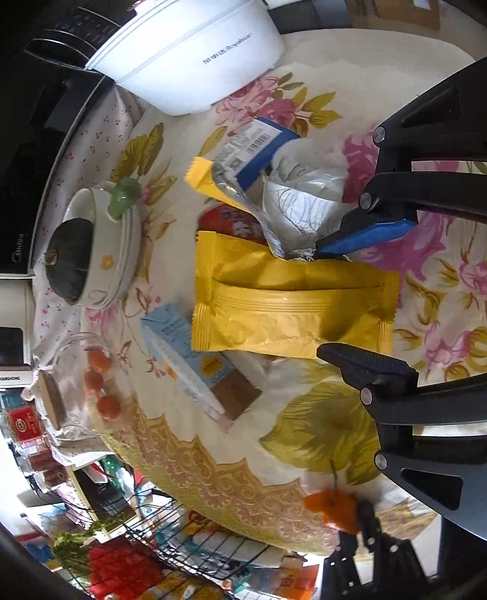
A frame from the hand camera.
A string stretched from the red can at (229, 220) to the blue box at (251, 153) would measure 74 mm.
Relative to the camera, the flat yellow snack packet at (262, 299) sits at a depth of 117 mm.
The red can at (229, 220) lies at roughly 152 mm from the camera.
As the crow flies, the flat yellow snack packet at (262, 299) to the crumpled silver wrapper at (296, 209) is 53 mm.
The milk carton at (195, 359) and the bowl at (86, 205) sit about 243 mm from each other.
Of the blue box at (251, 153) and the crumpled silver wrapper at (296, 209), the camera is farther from the blue box.
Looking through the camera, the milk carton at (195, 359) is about 170 mm away.
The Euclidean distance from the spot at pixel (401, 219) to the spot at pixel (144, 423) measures 351 mm.
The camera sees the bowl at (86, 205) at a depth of 213 mm.
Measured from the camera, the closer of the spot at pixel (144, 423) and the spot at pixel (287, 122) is the spot at pixel (287, 122).
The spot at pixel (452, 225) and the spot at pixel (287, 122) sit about 180 mm from each other.
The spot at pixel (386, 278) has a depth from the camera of 125 mm.
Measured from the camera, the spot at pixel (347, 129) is 159 mm away.
